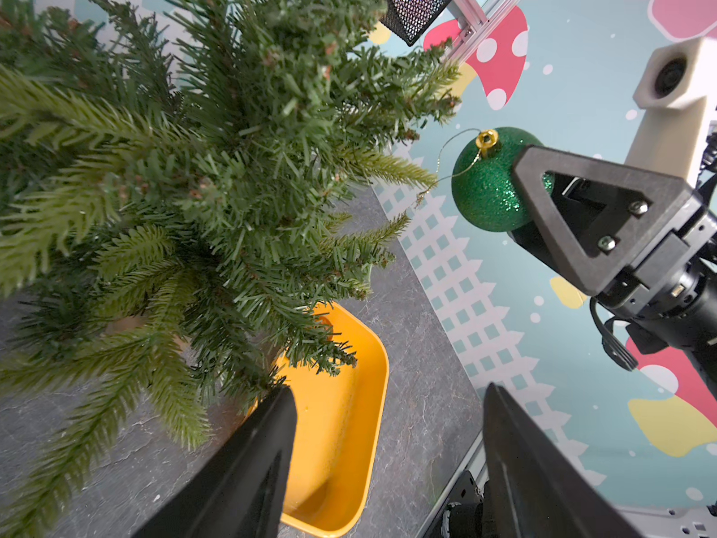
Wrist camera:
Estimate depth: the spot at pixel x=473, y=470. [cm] 57.1cm
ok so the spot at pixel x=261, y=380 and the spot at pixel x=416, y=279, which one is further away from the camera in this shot the spot at pixel x=416, y=279
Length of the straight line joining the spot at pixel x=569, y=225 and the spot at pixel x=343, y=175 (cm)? 14.5cm
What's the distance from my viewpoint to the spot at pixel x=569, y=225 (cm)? 17.5cm
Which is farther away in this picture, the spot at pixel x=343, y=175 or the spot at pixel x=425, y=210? the spot at pixel x=425, y=210
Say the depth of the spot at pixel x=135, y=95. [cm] 15.7cm
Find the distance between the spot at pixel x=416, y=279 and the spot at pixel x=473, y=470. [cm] 40.7cm
